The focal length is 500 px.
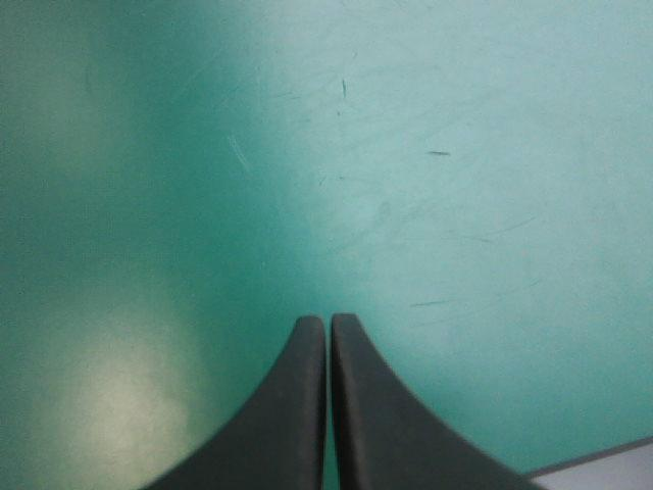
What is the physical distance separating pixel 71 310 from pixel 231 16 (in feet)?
0.46

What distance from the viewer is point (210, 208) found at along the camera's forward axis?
20.9 cm

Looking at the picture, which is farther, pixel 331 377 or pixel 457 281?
pixel 457 281

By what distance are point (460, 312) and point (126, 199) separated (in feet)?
0.47

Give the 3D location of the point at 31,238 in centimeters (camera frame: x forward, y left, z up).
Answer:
(21.2, 12.1, -0.8)

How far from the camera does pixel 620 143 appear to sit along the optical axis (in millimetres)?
206

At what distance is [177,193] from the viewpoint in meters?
0.21

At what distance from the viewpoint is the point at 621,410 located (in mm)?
191

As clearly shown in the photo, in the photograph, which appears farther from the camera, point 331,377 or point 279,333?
point 279,333

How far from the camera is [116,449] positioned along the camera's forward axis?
0.646 feet

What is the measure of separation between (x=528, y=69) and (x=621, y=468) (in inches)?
6.25

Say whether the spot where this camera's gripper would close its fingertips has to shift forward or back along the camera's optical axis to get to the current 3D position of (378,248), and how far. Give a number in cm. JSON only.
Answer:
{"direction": "forward", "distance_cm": 8.4}

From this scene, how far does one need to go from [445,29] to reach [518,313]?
12.3cm

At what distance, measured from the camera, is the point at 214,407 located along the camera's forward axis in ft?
0.65

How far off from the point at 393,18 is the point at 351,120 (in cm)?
4.9

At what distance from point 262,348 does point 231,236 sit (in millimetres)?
47

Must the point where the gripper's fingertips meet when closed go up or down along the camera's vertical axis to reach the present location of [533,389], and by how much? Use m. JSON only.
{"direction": "down", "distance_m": 0.033}

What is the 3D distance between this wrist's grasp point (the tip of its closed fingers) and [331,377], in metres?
0.01

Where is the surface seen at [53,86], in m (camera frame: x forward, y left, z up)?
(0.223, 0.117, 0.058)

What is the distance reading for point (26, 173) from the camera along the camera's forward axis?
0.710 ft

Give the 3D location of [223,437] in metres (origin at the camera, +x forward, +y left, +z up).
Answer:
(0.071, 0.014, -0.030)

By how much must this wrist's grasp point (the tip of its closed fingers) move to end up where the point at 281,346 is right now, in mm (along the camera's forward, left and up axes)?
(80, 18, -19)

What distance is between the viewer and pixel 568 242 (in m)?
0.20

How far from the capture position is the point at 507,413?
7.54 inches
